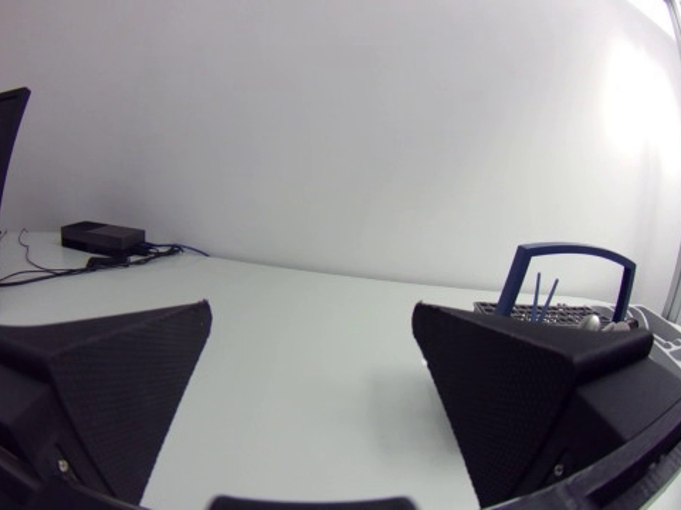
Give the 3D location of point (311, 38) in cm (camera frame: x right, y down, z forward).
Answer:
(-6.2, -53.8, 67.0)

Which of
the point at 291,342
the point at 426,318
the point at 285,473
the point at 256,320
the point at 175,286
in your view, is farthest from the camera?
the point at 175,286

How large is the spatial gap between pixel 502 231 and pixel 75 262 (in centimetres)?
108.6

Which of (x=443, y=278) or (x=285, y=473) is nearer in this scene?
(x=285, y=473)

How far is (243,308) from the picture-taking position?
0.55 m

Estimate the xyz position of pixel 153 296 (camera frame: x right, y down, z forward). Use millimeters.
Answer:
(-337, 82, 514)

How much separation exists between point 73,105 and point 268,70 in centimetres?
69.3

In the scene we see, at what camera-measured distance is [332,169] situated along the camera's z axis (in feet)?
2.49

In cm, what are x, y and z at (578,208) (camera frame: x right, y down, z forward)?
(72.5, -12.1, 77.4)

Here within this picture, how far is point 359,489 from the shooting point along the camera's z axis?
225mm

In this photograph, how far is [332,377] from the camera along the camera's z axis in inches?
15.44

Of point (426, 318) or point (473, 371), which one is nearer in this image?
point (473, 371)

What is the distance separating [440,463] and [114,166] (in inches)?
40.00

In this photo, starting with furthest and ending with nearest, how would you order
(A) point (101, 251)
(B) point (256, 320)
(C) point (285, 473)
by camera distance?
(A) point (101, 251), (B) point (256, 320), (C) point (285, 473)

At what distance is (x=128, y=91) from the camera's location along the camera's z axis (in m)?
0.69

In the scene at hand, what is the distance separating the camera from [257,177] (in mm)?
764

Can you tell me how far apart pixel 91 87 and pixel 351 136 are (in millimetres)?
837

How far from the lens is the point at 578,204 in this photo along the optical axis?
0.77 meters

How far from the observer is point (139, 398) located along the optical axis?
0.06 m

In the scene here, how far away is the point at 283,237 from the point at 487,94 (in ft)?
2.15

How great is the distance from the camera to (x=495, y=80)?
2.262 ft

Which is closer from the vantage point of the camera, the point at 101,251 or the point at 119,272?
the point at 119,272

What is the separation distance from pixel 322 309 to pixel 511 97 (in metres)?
0.72
